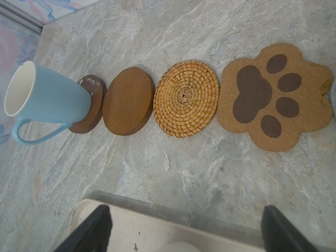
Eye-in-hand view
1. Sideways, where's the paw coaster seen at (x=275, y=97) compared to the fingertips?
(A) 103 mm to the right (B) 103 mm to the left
A
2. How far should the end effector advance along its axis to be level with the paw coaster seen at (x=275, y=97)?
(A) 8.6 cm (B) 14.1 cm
B
